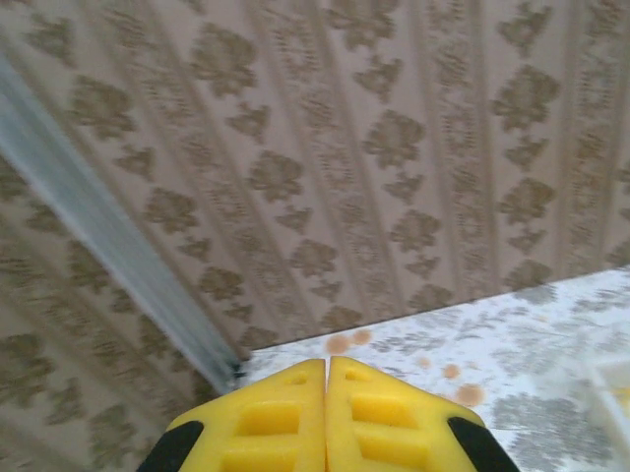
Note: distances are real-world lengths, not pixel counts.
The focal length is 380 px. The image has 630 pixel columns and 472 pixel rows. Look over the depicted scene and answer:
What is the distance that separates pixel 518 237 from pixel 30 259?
57.3cm

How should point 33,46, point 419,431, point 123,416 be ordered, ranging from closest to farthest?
point 419,431
point 33,46
point 123,416

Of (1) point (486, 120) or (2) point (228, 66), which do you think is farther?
(1) point (486, 120)

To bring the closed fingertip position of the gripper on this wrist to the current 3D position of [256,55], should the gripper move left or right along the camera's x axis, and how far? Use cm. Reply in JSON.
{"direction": "left", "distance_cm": 6.2}

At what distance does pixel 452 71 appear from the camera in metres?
0.383

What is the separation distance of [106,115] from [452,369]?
1.699ft

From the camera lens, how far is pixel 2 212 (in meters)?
0.363

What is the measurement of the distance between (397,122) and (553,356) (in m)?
0.354

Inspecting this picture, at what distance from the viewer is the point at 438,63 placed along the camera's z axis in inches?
14.88

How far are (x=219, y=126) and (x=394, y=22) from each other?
0.670ft

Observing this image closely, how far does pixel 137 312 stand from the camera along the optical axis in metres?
0.507

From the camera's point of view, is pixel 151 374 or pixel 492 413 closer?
pixel 492 413

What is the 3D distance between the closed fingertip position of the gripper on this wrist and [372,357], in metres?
0.499

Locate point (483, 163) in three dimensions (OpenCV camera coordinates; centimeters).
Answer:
(19.4, -8.5, 44.7)

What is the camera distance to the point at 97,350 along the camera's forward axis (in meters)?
0.430

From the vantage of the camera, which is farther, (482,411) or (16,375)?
(482,411)

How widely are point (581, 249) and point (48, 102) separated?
67.5 centimetres

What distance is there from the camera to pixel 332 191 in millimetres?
466

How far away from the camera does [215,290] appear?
565 millimetres

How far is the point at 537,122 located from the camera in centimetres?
41.7

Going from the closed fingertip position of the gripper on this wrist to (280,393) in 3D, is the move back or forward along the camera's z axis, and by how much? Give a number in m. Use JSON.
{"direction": "back", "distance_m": 0.020}

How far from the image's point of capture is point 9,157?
1.258 ft

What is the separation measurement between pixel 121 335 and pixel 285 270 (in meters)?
0.223

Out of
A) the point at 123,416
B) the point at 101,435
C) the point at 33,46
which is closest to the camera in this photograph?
the point at 33,46

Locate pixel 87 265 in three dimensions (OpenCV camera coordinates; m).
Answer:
(-0.271, 0.034, 0.445)

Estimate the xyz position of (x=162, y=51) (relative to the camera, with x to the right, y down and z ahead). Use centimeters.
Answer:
(-15.0, -17.9, 36.7)

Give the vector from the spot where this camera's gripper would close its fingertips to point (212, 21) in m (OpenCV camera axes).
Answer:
(-0.100, -0.234, 0.258)
